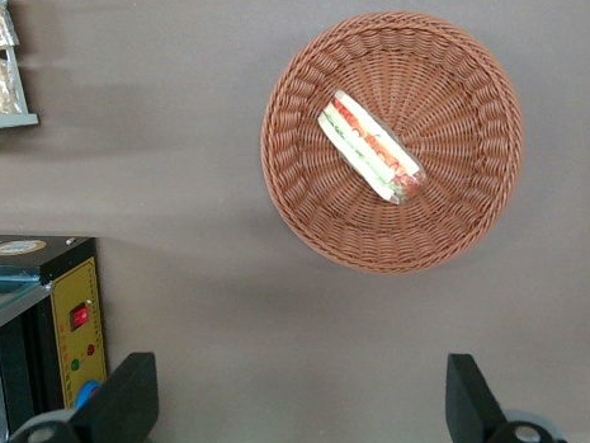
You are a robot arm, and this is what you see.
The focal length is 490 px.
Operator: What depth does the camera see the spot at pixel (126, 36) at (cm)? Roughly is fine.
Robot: 61 centimeters
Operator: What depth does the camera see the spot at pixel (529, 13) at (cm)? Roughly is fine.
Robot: 54 centimeters
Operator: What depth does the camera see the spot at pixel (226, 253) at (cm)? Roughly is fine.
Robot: 66 centimeters
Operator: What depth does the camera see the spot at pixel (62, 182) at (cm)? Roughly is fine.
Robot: 66 centimeters
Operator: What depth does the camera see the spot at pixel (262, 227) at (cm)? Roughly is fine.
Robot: 64 centimeters
